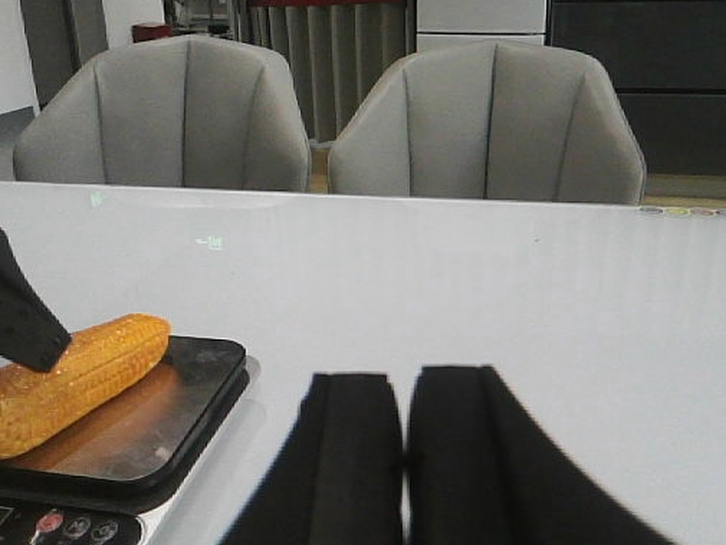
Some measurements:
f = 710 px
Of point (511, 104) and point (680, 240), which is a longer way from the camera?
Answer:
point (511, 104)
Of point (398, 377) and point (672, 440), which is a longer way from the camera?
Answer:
point (398, 377)
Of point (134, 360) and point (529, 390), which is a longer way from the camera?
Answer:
point (529, 390)
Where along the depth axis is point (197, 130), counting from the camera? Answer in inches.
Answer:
around 49.4 in
